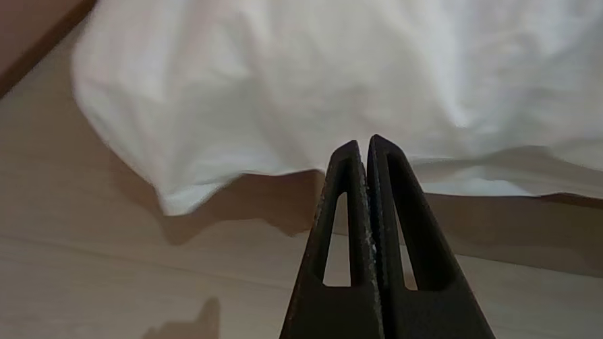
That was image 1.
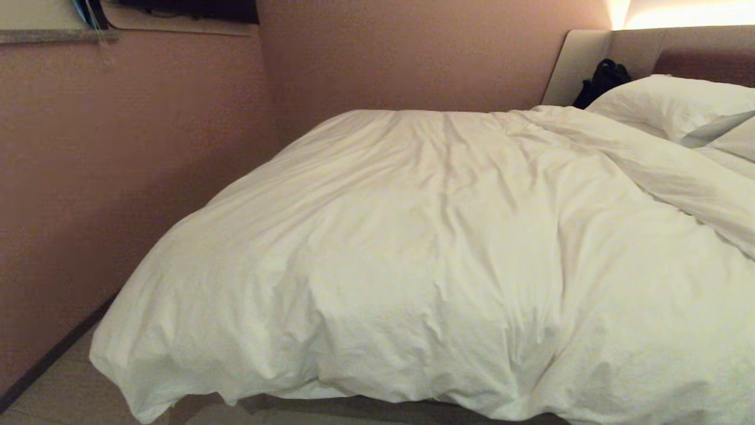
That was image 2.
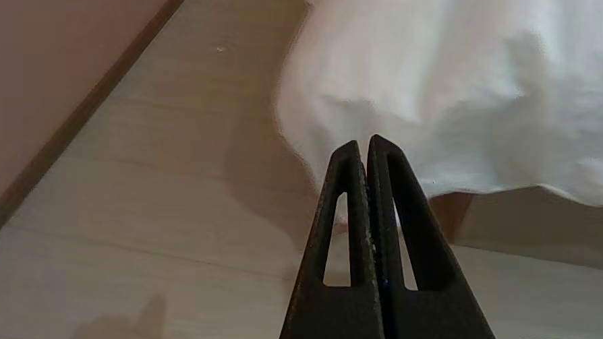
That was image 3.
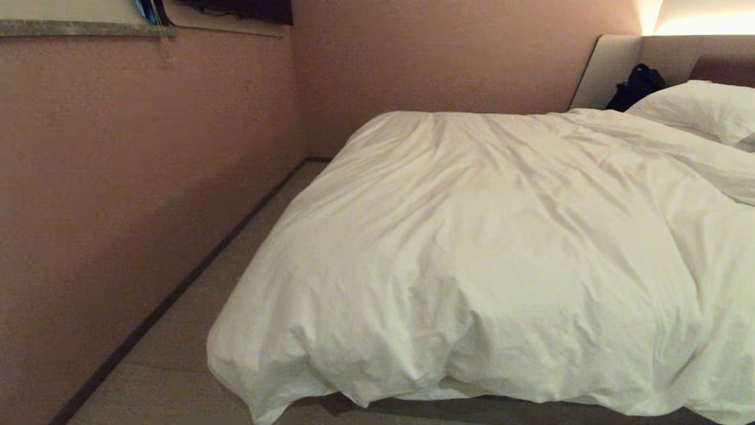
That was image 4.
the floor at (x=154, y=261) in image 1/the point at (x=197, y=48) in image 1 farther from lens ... the floor at (x=154, y=261) in image 1
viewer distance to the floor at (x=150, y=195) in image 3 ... 924 mm
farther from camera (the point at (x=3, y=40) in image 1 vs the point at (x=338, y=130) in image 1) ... the point at (x=3, y=40) in image 1
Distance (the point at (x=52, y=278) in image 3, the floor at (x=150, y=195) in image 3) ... 229 mm
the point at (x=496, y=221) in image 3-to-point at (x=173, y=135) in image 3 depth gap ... 286 mm
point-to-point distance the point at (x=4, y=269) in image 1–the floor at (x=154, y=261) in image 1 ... 273 mm
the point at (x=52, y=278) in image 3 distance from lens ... 804 mm
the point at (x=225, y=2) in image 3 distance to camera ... 1434 mm
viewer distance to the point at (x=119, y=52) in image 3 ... 1163 mm
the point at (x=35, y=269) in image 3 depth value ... 814 mm
